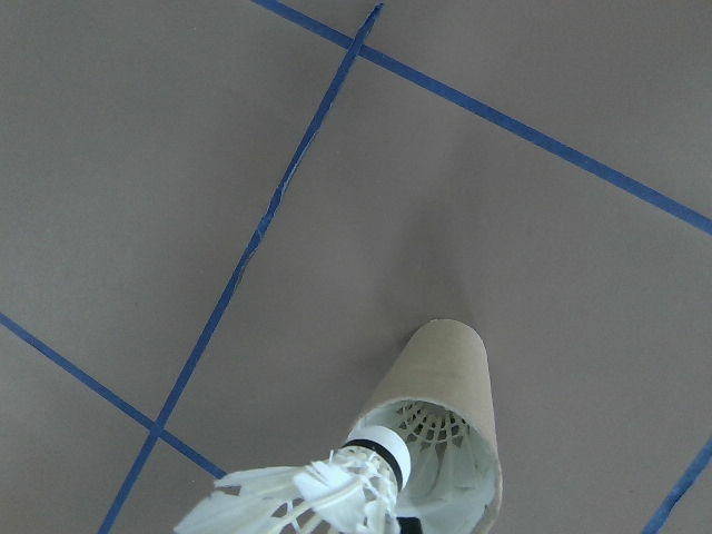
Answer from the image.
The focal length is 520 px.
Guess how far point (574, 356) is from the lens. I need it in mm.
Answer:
404 mm
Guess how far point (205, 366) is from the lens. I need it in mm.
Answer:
474 mm
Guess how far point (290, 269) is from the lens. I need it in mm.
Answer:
451 mm
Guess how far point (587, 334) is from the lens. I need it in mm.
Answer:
401 mm
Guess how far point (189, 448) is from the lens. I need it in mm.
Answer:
482 mm
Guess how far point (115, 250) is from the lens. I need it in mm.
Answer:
488 mm
